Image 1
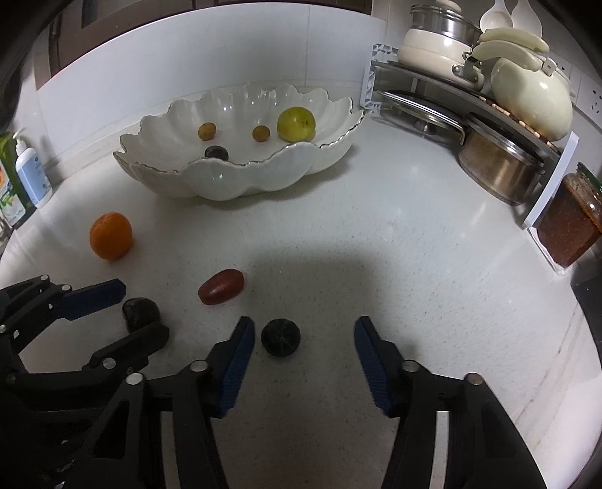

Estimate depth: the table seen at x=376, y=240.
18.6 cm
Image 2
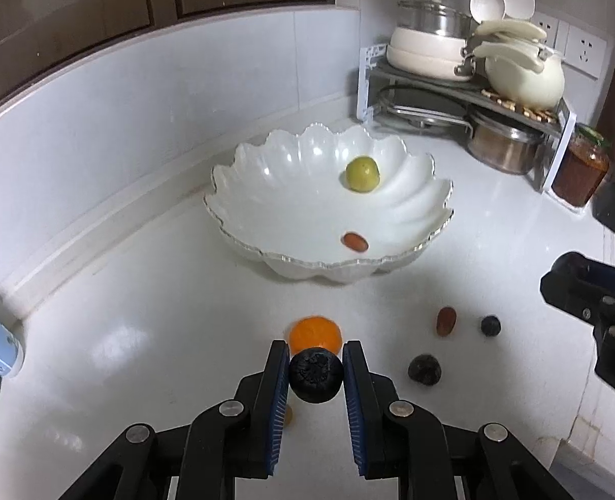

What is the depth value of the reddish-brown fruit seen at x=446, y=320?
27.1 cm
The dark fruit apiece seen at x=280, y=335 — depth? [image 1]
12.1 cm
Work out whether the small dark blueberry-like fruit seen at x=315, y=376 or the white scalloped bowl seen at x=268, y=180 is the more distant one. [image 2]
the white scalloped bowl
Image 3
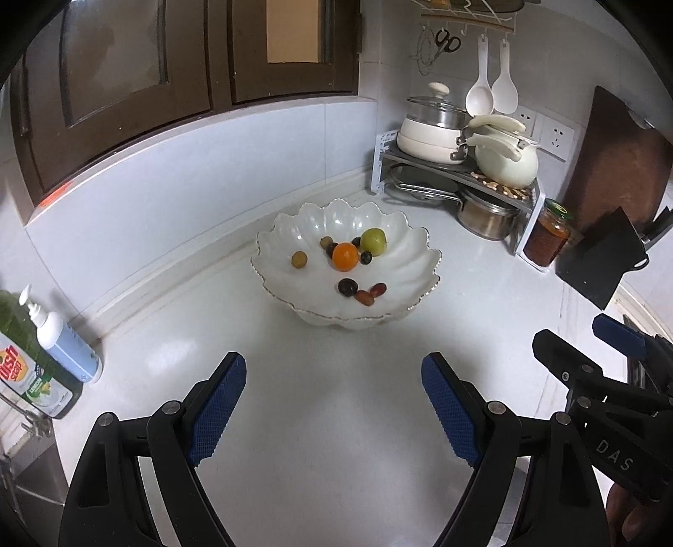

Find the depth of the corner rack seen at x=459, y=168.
48.6 cm
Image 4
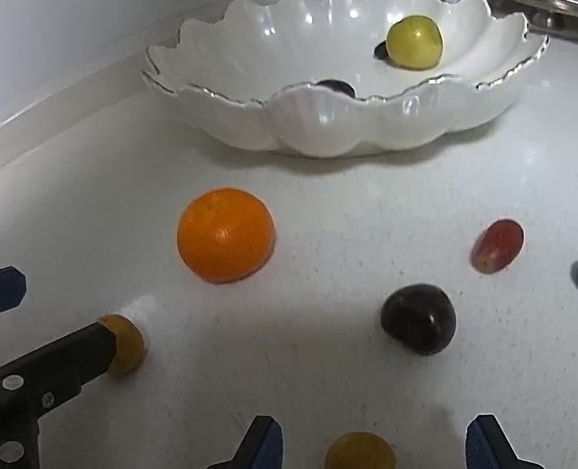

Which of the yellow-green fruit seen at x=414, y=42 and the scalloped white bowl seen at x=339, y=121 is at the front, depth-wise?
the scalloped white bowl
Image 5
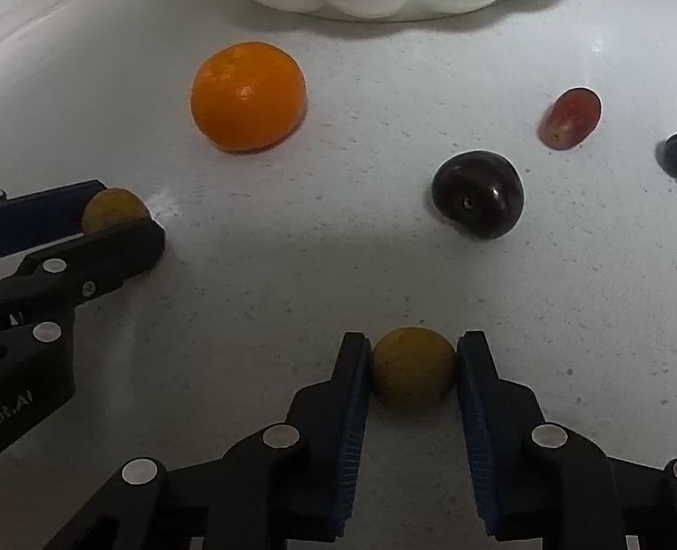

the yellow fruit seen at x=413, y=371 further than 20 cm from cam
no
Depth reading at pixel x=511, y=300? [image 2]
29.6 cm
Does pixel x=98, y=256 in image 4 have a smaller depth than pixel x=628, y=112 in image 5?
no
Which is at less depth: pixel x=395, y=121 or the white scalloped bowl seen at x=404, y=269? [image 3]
the white scalloped bowl seen at x=404, y=269
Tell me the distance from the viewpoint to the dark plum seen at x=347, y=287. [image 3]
37.4 cm
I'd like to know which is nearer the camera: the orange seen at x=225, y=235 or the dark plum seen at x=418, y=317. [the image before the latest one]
the dark plum
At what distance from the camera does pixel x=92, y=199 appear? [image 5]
15.3 cm
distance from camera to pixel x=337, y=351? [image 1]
12.9 cm
